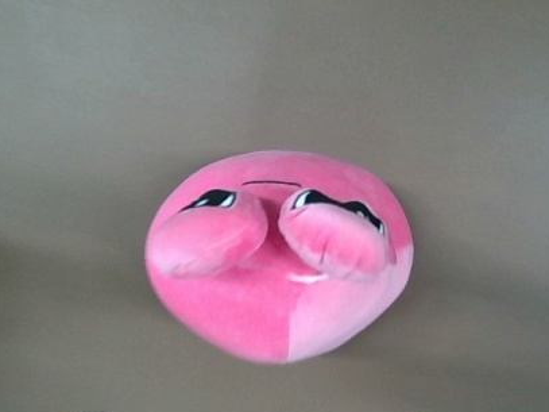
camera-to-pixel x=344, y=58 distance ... 41.6 cm
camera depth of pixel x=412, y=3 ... 40.6 cm
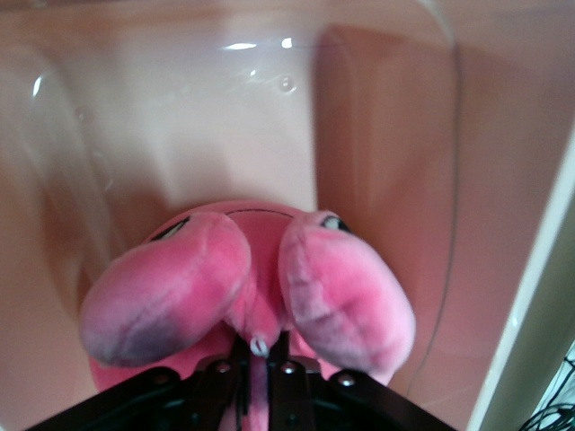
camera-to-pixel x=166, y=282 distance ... 11.2 cm
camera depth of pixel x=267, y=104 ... 21.8 cm
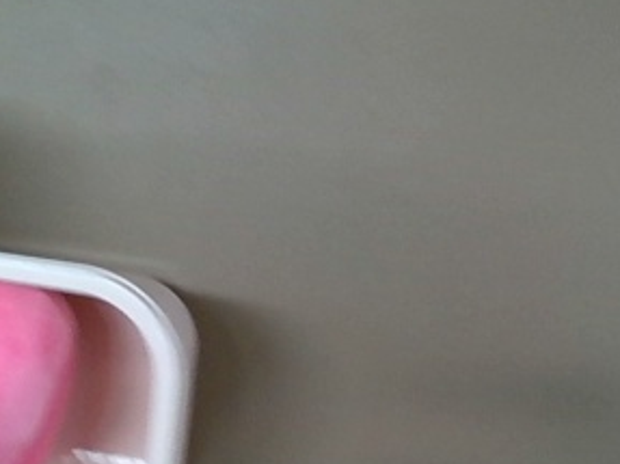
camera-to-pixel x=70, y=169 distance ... 60.8 cm
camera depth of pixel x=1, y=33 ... 60.9 cm
